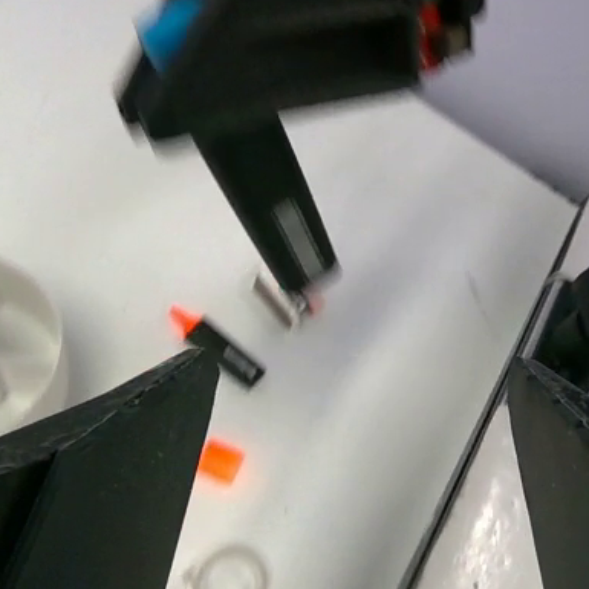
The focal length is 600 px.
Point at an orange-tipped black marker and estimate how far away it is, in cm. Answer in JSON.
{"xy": [196, 329], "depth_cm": 52.3}
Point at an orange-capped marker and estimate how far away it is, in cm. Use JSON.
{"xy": [221, 462], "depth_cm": 48.2}
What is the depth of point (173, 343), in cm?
52.4
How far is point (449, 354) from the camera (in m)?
0.617
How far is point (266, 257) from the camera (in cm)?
21.3
